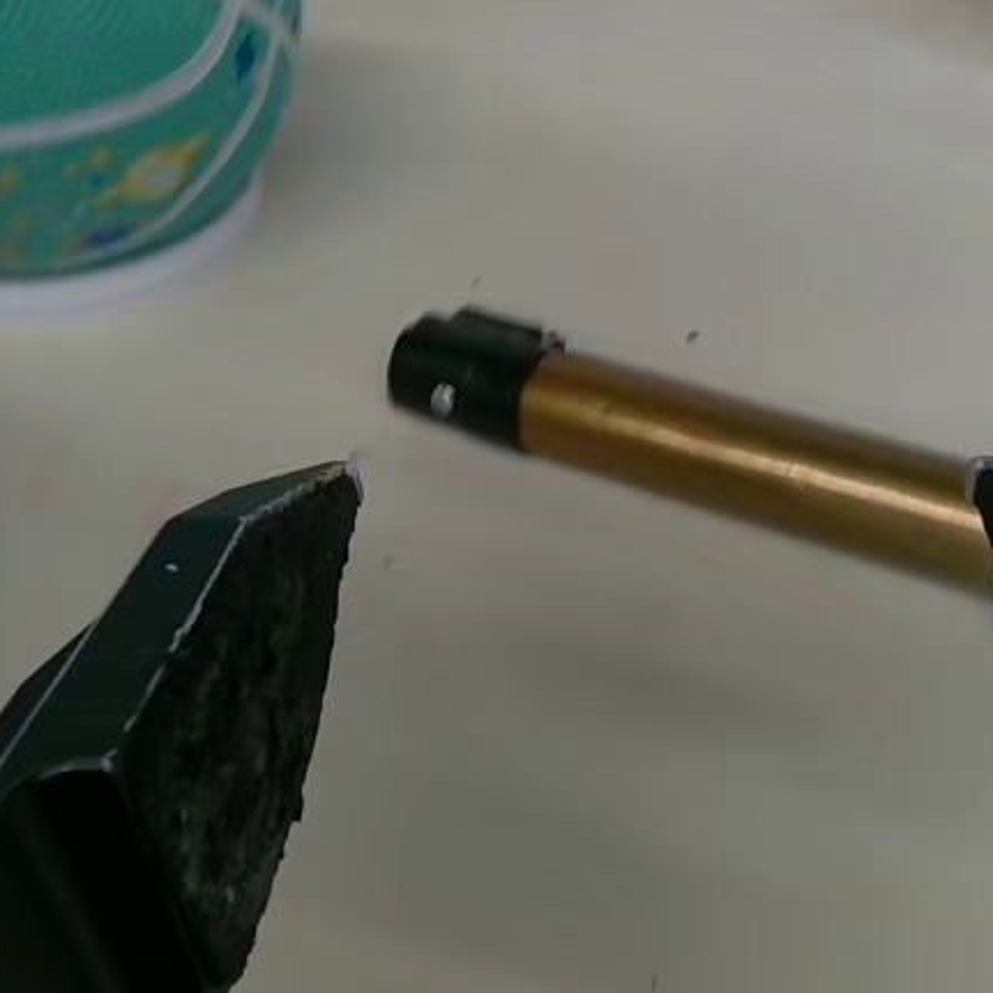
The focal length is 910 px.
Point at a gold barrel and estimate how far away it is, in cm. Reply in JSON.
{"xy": [867, 496], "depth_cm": 19.6}
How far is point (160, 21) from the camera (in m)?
0.230
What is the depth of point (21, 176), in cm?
22.8
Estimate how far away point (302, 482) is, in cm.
8.8
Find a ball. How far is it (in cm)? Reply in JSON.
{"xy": [67, 58], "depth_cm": 21.7}
